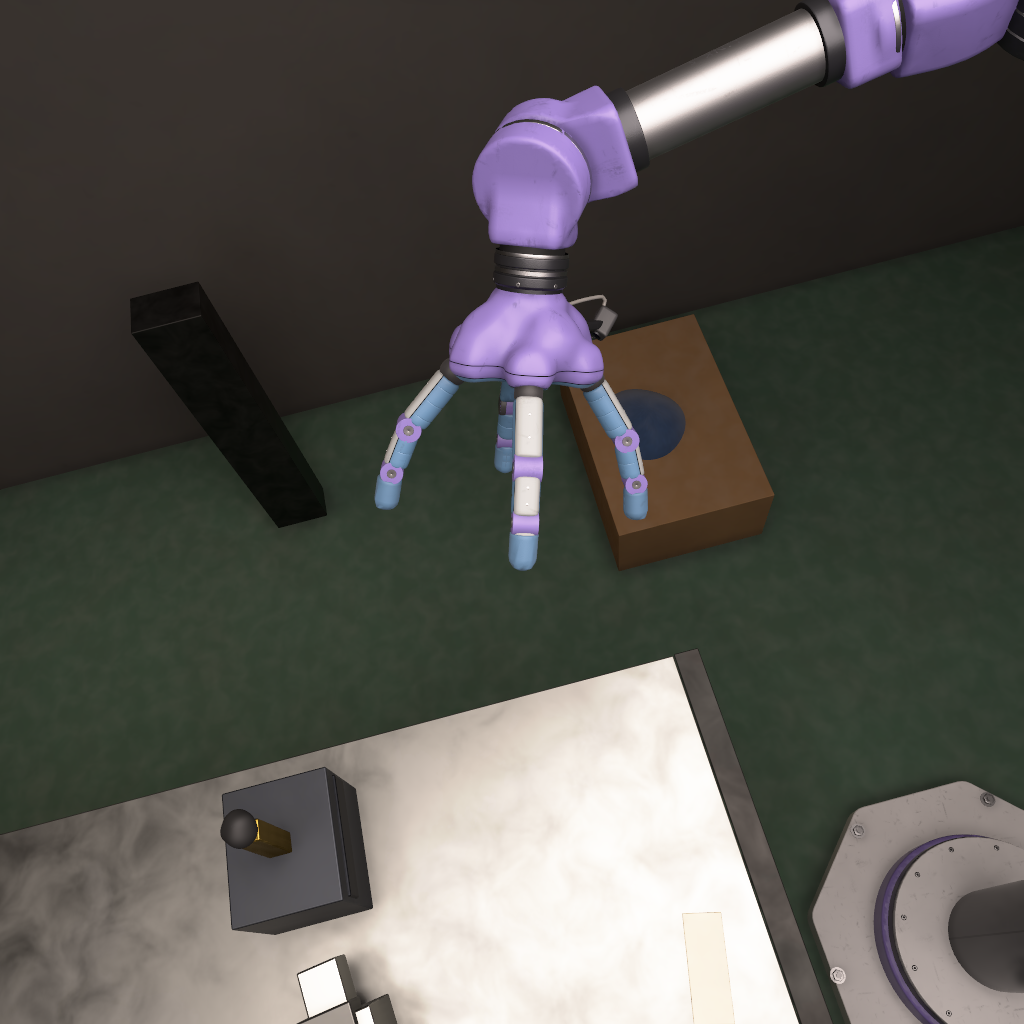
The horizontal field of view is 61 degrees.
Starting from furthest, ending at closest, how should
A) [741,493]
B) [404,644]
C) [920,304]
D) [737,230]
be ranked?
[920,304], [737,230], [404,644], [741,493]

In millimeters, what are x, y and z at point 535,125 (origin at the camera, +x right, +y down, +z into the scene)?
(17, -278, 629)

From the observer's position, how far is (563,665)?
1.85m

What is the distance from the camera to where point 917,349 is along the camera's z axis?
6.970ft

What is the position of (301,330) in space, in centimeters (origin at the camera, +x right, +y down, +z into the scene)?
(-47.8, -41.2, 198.3)

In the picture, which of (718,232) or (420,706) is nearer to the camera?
(420,706)

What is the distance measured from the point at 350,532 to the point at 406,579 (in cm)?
18.9

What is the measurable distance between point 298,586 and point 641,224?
44.31 inches

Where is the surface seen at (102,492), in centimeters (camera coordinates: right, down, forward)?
(-102.2, -4.9, 218.1)

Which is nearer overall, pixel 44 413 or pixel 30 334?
pixel 30 334

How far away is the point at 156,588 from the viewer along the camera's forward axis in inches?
80.22

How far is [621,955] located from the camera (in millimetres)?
893

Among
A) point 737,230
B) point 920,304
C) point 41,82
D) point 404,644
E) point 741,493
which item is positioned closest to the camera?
point 41,82

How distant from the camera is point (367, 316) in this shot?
199.4 cm

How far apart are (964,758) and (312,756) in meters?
1.30

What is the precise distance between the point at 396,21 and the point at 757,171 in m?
0.86

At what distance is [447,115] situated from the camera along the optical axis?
159.9 centimetres

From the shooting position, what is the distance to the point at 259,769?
1.02 m

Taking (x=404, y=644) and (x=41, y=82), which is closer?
(x=41, y=82)

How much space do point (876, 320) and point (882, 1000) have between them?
1507 millimetres

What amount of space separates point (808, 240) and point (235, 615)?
5.330ft

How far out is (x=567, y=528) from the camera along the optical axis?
2.00 m

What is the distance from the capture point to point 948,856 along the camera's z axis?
1.48 m
